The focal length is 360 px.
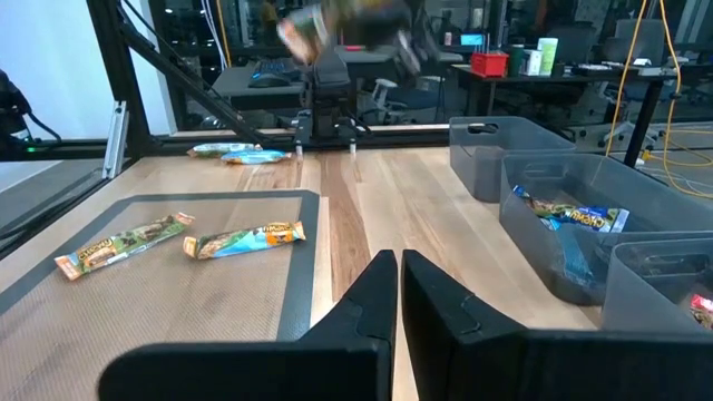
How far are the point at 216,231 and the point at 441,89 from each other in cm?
293.9

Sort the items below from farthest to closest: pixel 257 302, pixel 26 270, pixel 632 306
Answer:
pixel 26 270, pixel 257 302, pixel 632 306

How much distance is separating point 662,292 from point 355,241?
29.1 cm

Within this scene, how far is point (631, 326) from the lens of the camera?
9.72 inches

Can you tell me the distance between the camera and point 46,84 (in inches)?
102.09

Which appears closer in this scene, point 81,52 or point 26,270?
point 26,270

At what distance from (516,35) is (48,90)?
381.6 cm

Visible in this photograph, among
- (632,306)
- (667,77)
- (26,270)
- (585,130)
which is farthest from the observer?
(585,130)

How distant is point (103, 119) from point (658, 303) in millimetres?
3669

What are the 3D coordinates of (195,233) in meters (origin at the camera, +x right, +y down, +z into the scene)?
(-0.207, 0.039, 0.451)

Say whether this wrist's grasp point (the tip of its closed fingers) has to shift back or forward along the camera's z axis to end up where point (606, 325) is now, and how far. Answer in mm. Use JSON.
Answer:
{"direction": "forward", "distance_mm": 167}

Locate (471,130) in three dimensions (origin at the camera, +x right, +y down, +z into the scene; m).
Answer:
(0.196, -0.126, 0.644)

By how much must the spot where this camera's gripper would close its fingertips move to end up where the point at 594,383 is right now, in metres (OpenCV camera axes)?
(0.013, 0.000, -0.073)

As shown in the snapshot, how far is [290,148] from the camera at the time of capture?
746 mm

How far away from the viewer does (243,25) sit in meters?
3.43

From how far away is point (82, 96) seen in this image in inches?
111.11

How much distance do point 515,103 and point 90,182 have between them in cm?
356.0

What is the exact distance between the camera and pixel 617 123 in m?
3.25

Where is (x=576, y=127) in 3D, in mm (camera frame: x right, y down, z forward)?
(2105, -729, 3522)

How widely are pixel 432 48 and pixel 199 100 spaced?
1.630ft

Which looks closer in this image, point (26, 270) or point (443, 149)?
point (26, 270)

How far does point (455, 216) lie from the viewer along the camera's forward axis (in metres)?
0.49

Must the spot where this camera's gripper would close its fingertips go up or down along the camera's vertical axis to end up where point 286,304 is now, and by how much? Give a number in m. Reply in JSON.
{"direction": "down", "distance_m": 0.076}

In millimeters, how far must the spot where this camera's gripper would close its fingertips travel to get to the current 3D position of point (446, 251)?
316

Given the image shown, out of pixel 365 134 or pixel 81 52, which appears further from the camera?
pixel 81 52

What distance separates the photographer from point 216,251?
0.39 m

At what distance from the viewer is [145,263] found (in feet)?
1.29
